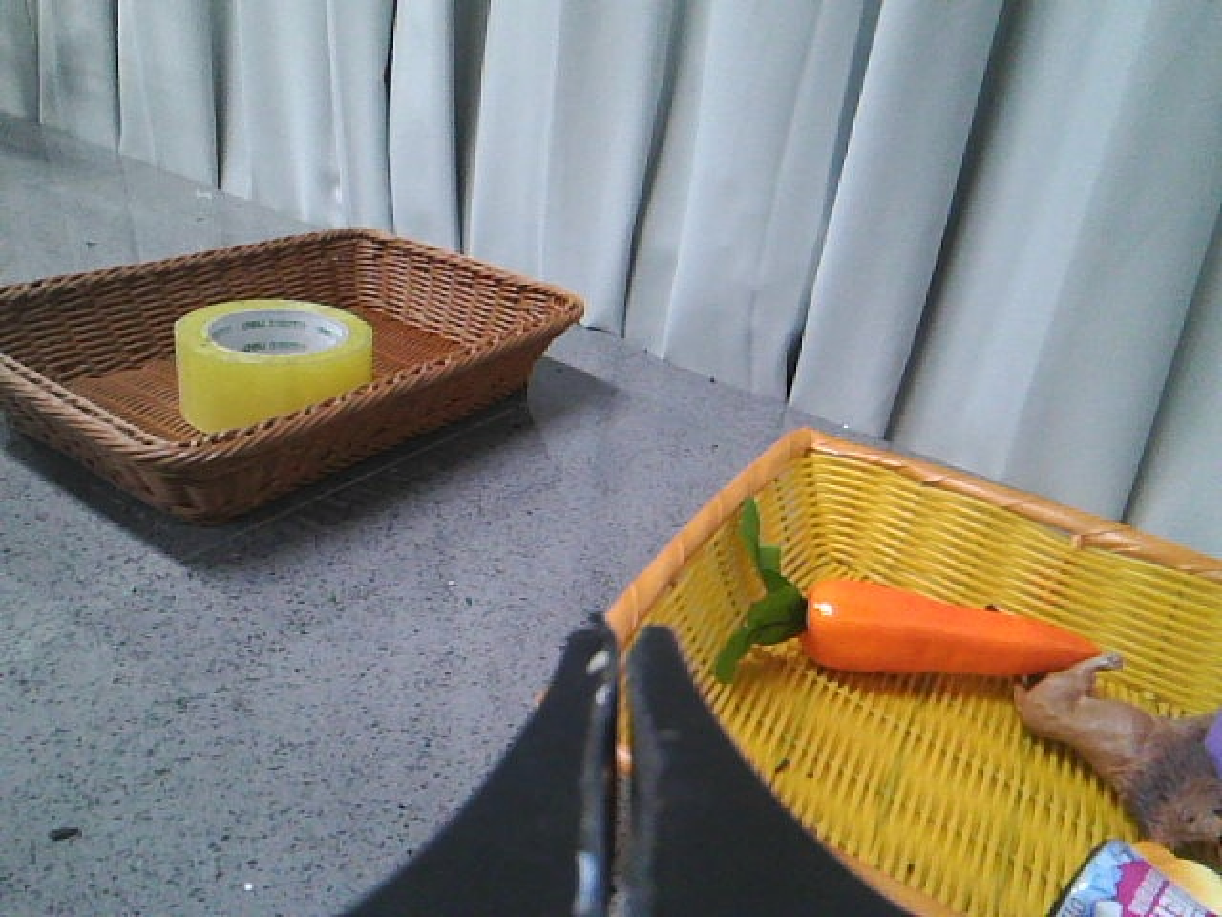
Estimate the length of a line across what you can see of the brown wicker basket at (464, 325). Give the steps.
Real size ≈ 32.8 cm
Edges: (13, 421), (571, 323)
Apparent size = √((571 - 13)² + (421 - 323)²) = 567 px
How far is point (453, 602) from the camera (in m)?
0.45
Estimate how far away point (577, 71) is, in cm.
73.2
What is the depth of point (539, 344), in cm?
62.2
